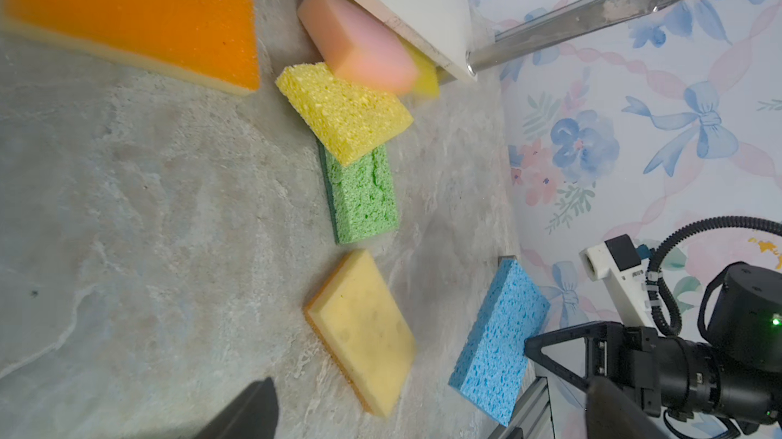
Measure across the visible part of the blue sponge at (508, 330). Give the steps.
Physical size ≈ 12.2 cm
Endpoints: (477, 406), (530, 279)
Apparent size = sqrt((530 - 477)^2 + (406 - 279)^2) = 138 px
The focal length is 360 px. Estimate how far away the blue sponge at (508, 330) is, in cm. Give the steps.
Depth = focal length * physical size / apparent size = 360 * 12.2 / 138 = 31.8 cm
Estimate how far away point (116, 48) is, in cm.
17.9
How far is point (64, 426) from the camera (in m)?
0.157
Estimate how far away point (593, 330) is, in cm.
33.9
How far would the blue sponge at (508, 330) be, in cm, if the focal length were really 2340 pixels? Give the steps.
Depth = focal length * physical size / apparent size = 2340 * 12.2 / 138 = 206.9 cm
